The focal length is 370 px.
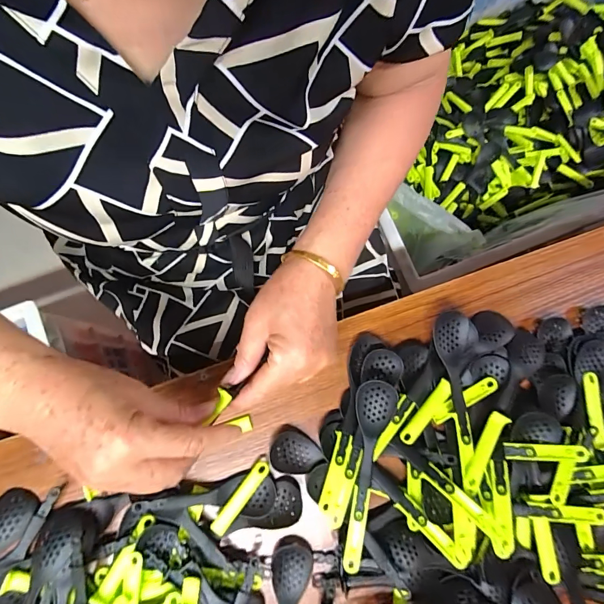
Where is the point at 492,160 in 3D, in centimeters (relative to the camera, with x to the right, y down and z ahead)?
(40.6, -30.2, 79.2)

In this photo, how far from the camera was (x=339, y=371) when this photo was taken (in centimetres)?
39.9

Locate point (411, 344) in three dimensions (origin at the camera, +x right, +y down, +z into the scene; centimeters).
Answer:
(11.9, 4.7, 40.4)

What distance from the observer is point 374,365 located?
1.283ft

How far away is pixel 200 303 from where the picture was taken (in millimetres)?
475

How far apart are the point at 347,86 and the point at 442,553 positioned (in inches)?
15.88

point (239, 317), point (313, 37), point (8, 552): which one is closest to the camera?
point (313, 37)

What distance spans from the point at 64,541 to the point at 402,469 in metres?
0.326

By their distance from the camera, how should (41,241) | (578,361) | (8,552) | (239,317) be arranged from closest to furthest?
(8,552) < (578,361) < (239,317) < (41,241)

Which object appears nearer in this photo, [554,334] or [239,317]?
[554,334]

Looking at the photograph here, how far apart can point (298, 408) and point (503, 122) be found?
80.8 centimetres

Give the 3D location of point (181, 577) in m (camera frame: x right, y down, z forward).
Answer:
(-0.112, 0.256, 0.344)

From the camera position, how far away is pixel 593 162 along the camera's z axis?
32.13 inches

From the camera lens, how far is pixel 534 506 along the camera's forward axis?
360 mm

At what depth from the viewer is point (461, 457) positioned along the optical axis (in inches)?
14.25

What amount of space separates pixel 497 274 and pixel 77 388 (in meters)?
0.433

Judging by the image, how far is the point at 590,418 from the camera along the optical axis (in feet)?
1.271

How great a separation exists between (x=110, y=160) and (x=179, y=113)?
0.048 m

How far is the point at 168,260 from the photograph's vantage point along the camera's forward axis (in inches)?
16.68

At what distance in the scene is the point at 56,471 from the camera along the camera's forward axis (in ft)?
1.224

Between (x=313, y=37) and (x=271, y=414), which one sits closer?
(x=313, y=37)

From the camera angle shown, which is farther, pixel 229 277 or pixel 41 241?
pixel 41 241

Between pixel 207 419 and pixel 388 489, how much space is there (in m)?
0.196
